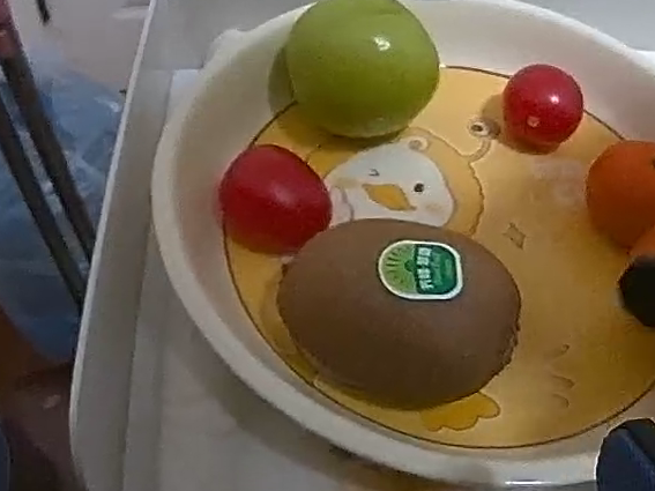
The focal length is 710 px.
Operator: Tap the kiwi on its side farthest from the small orange seen at (641, 186). Does it scoot left or right as the camera sees it?
Robot: Right.
Operator: A person stands across from the camera looking straight at it. To that person, is the green apple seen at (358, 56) on the right or left side of the small orange seen at (641, 186)?
Robot: Right.
